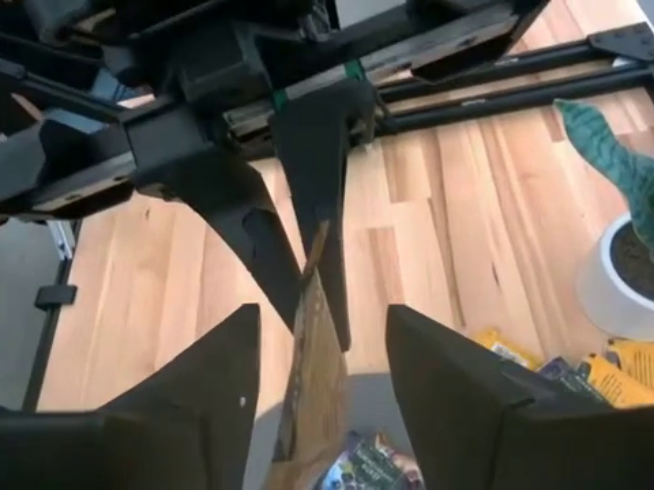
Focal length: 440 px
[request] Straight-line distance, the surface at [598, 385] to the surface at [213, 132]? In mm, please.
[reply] about 385mm
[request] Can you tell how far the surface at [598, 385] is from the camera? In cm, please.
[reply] about 37.9cm
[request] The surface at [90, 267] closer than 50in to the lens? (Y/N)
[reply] Y
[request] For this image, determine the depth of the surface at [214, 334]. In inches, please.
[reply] about 3.3in
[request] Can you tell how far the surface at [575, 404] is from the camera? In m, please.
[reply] about 0.064m
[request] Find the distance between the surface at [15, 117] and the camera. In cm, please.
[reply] about 49.1cm
